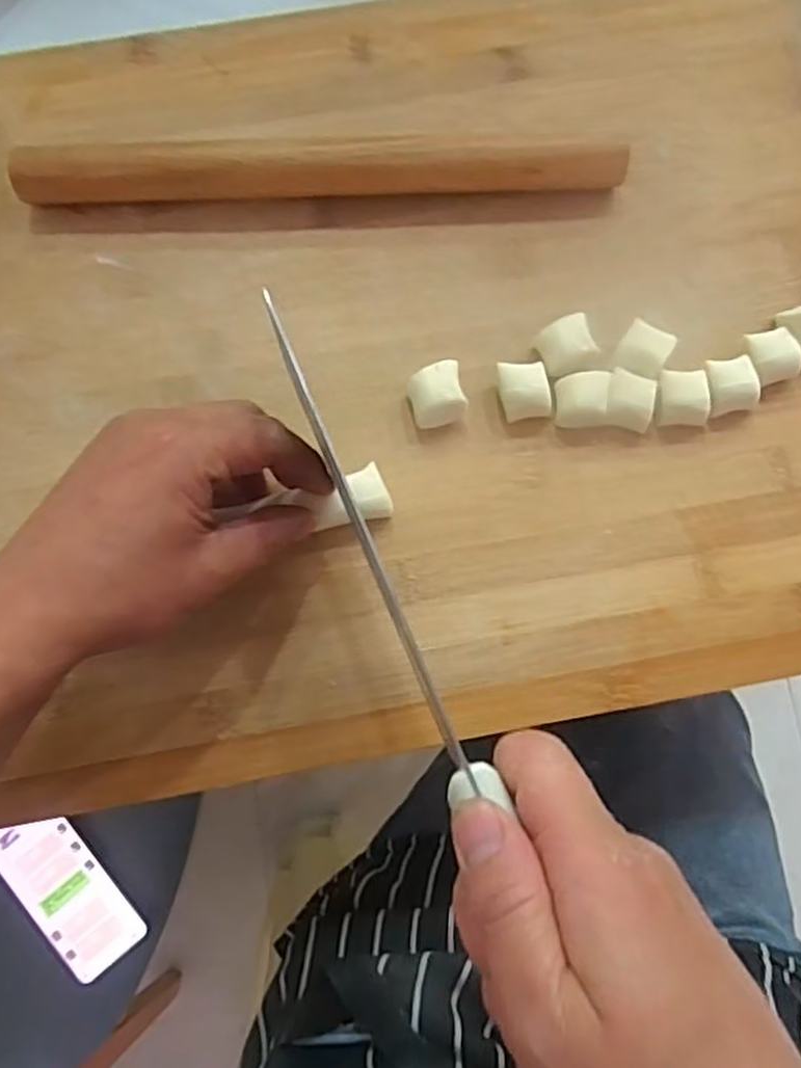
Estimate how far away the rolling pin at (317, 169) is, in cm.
37.4
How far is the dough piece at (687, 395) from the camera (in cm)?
35.5
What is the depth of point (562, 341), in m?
0.352
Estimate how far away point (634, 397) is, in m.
0.346
